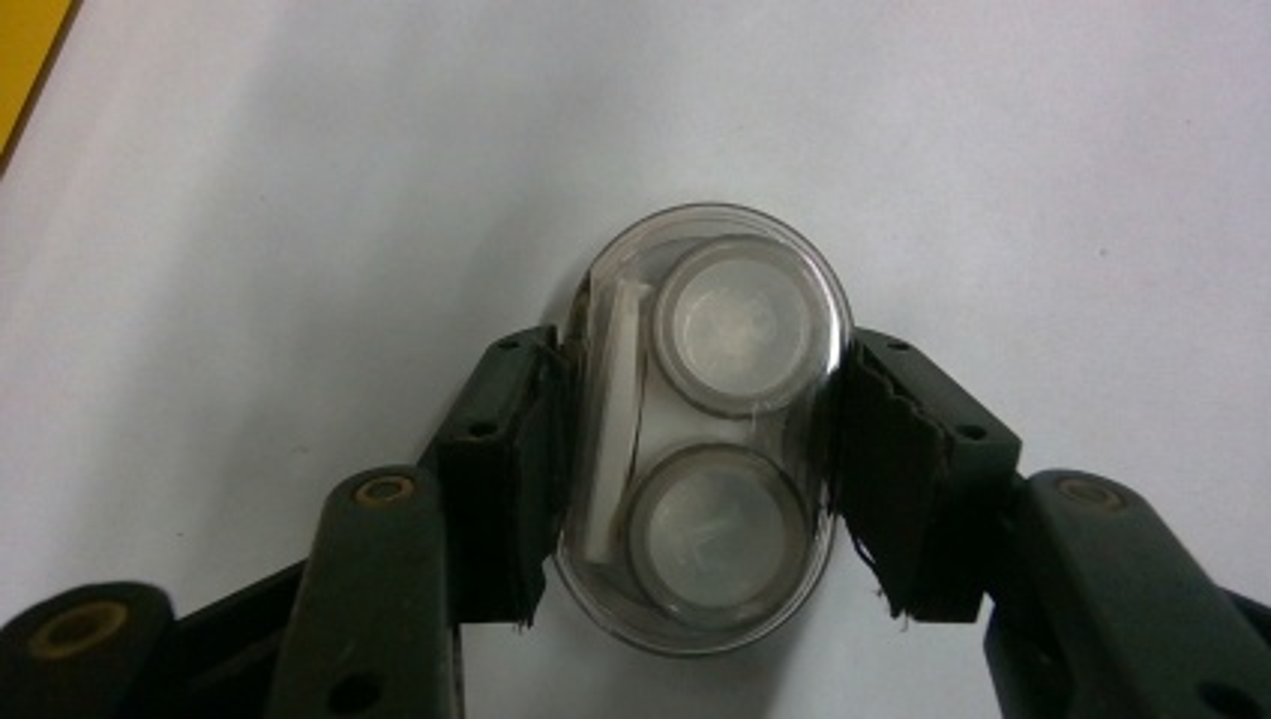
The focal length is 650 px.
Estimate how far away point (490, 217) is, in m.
0.109
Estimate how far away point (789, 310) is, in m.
0.083
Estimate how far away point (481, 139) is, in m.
0.109
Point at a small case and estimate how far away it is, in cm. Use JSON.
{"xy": [699, 429], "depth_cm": 8.3}
